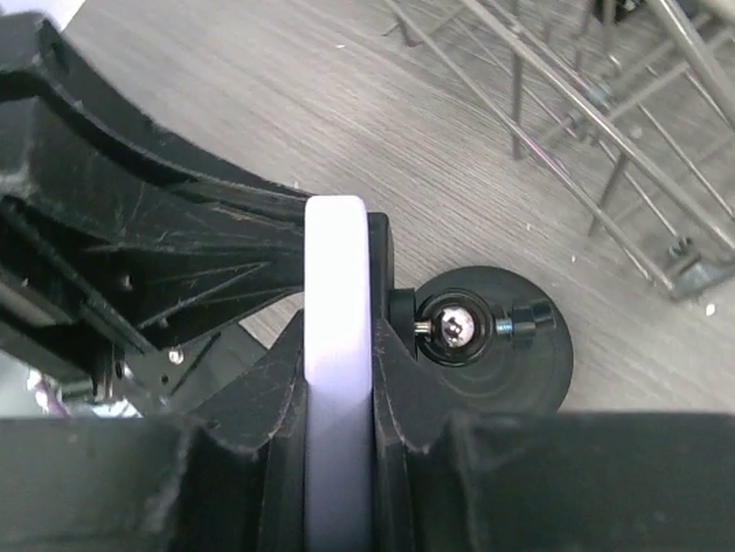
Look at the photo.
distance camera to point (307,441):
0.093m
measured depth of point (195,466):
0.041m
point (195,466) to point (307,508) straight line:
0.054m
